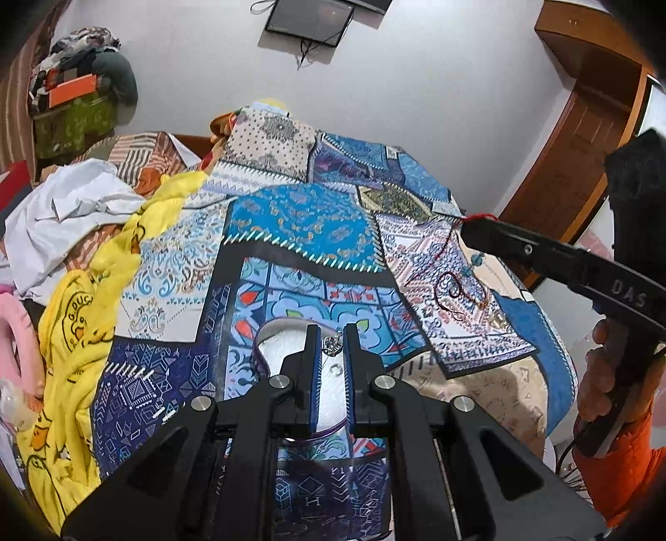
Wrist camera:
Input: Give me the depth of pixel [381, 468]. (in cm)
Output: 14.3
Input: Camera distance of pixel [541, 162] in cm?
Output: 152.7
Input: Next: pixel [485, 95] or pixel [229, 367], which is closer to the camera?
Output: pixel [229, 367]
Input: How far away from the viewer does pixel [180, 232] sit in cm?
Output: 26.6
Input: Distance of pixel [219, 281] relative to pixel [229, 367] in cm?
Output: 9.5
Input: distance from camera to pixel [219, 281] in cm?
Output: 24.5
